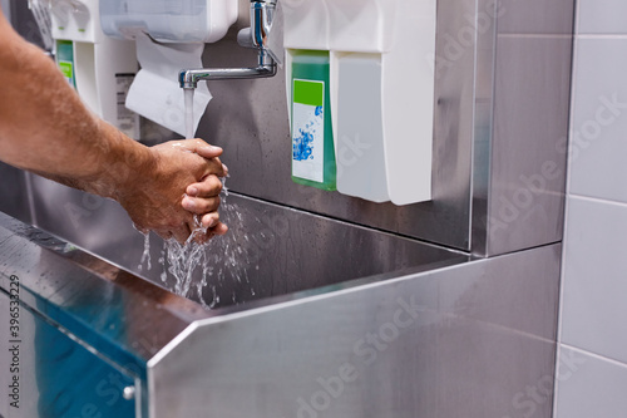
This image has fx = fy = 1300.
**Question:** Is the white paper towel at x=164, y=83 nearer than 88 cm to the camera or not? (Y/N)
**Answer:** N.

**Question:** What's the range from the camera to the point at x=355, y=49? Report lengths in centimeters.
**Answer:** 125.8 cm.

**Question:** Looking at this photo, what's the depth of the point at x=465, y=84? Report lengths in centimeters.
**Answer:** 125.9 cm.

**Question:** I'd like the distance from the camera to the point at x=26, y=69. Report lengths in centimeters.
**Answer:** 108.5 cm.

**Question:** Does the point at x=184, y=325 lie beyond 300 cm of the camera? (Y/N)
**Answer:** N.

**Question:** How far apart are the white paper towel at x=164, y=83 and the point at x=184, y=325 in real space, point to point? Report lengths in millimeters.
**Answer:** 574 mm.

